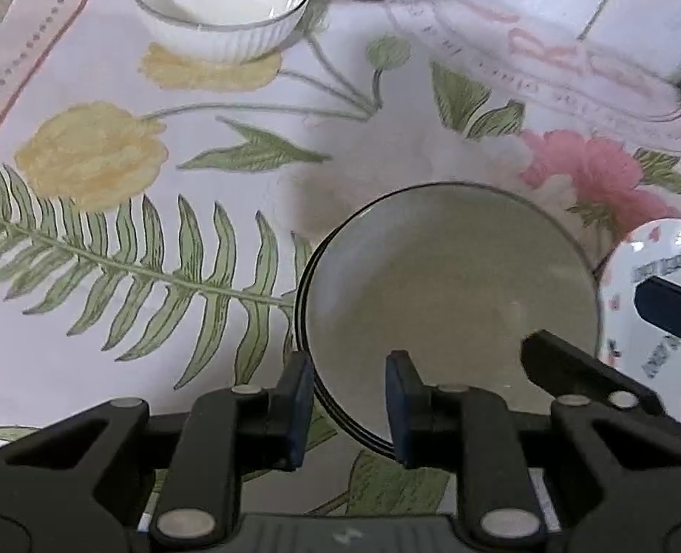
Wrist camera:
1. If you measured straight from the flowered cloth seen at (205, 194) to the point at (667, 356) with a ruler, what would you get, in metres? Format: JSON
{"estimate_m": 0.295}
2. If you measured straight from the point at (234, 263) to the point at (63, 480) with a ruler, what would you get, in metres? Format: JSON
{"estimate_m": 0.228}
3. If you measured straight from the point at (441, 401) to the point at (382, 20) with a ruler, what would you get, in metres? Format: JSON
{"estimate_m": 0.388}
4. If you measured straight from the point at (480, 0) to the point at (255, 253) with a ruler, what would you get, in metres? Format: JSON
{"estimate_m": 0.343}
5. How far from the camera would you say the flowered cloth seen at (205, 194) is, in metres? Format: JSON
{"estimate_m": 0.308}
